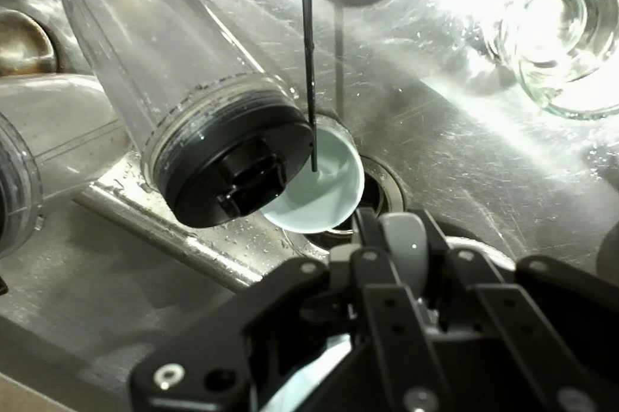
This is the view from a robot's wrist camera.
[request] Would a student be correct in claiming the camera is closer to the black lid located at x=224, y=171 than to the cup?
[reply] yes
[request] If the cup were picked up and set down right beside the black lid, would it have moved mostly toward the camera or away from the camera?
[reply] toward the camera
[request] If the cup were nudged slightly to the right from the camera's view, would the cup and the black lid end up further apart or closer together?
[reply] further apart
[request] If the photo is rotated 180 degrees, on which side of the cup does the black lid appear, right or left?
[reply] right
